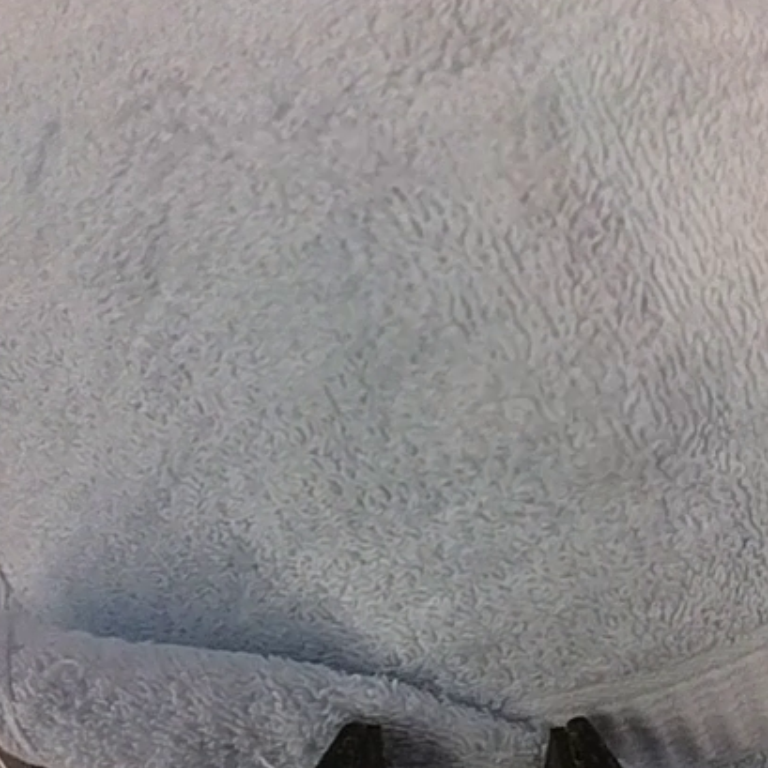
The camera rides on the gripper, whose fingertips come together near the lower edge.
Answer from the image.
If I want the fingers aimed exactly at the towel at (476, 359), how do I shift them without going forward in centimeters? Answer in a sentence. Aligning the claw with the towel at (476, 359) in the gripper's frame takes 0.2 cm to the right and 5.7 cm up.
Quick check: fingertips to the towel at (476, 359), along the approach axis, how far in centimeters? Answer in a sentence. Ignoring sideways offset, the towel at (476, 359) is ahead of the fingertips along the tool axis by 2.0 cm.
